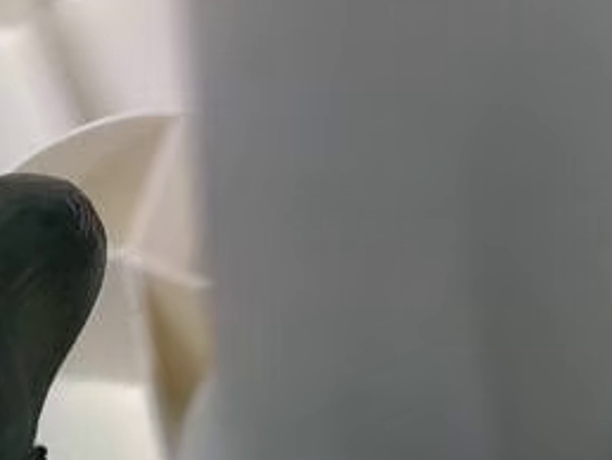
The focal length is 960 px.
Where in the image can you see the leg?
(485, 20)

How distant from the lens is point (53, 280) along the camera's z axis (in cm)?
8.0

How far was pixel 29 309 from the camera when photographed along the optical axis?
0.077 m

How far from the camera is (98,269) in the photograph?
0.089 metres

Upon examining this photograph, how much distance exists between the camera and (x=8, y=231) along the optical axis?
78 millimetres
